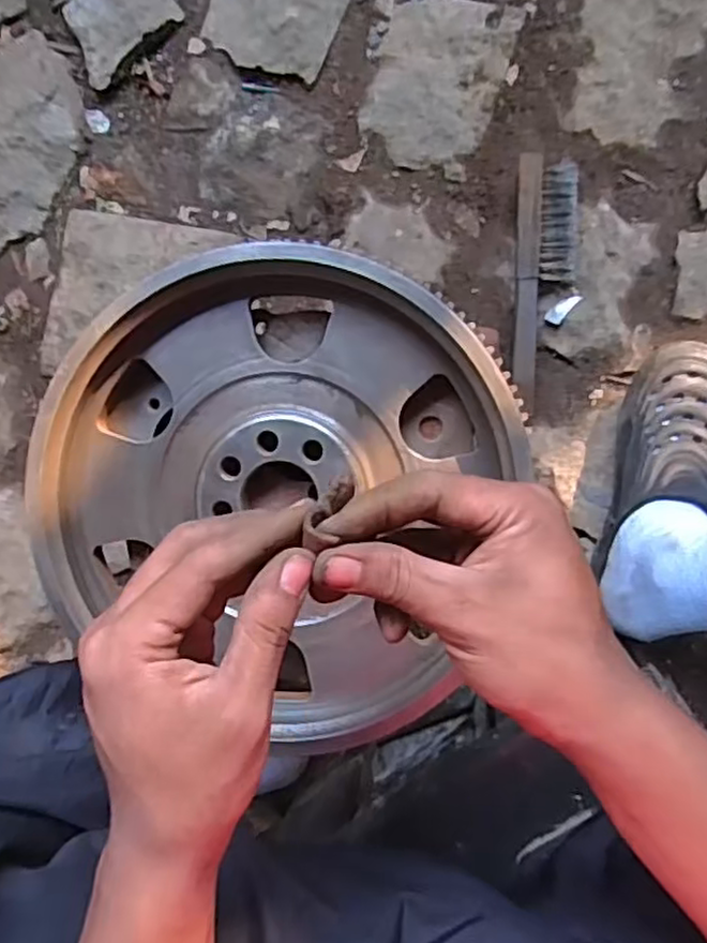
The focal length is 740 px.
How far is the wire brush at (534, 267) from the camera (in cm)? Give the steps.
Edges: (539, 154), (531, 413)
True size across the view ≈ 24.7 cm
Apparent size = sqrt((539 - 531)^2 + (413 - 154)^2) = 259 px
Depth = focal length * true size / apparent size = 740 * 24.7 / 259 = 70.6 cm
